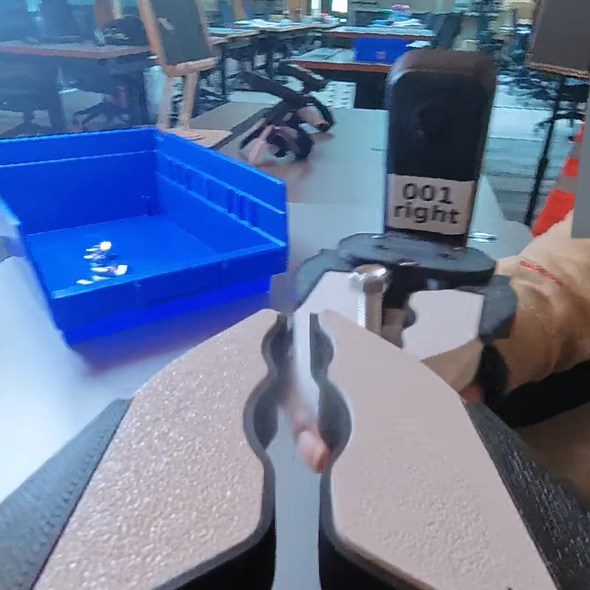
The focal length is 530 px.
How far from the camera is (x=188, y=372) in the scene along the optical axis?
10.2cm

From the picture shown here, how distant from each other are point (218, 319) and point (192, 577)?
0.40m

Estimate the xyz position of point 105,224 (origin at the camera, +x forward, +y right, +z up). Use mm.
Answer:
(654, -228, 80)

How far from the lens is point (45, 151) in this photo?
1.998 feet

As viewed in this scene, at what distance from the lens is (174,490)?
75 mm

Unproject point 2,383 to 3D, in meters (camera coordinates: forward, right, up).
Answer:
(0.371, -0.205, -0.064)

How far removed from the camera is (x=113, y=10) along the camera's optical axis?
5.22m

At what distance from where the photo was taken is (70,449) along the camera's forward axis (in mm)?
83

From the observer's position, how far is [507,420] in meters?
0.34

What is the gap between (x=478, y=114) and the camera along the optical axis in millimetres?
231

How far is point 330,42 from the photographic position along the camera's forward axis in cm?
403.7

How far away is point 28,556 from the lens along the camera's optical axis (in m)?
0.07

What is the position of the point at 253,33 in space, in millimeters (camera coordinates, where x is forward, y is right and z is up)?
(5251, -386, 2391)
